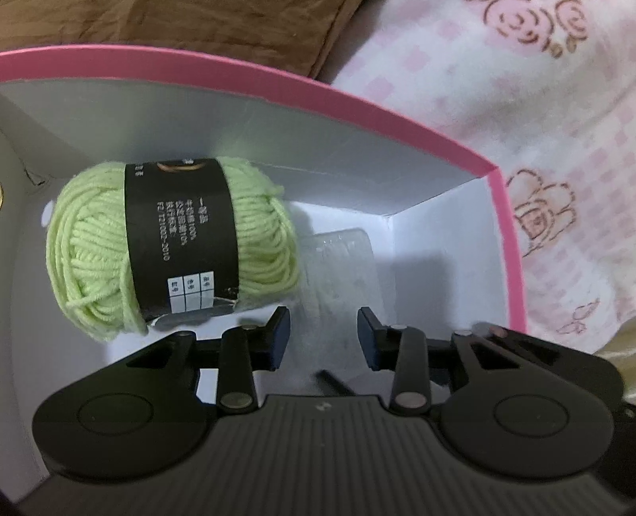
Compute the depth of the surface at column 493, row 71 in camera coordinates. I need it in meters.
0.115 meters

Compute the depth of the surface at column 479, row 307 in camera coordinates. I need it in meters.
0.160 meters

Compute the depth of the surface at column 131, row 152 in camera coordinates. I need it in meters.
0.116 meters

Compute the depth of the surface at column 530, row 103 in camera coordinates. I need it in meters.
0.125 meters

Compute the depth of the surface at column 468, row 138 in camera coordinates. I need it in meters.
0.152 meters

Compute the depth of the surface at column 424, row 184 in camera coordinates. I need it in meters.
0.176 meters

